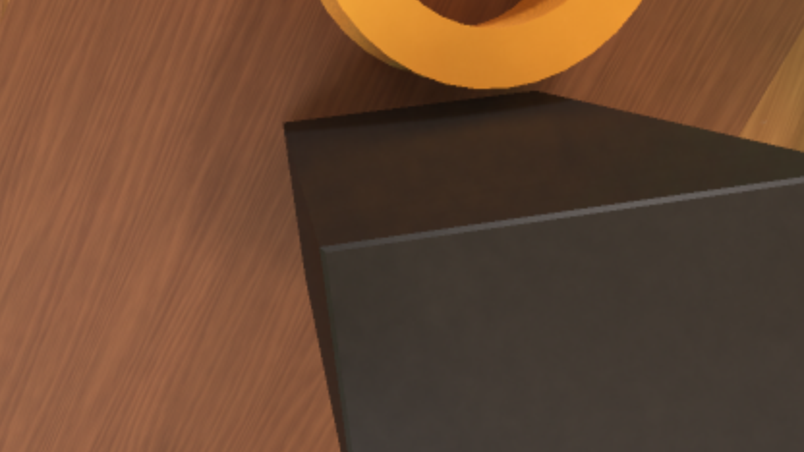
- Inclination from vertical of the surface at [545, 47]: 90°
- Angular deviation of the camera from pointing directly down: 18°
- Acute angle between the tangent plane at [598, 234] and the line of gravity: 90°
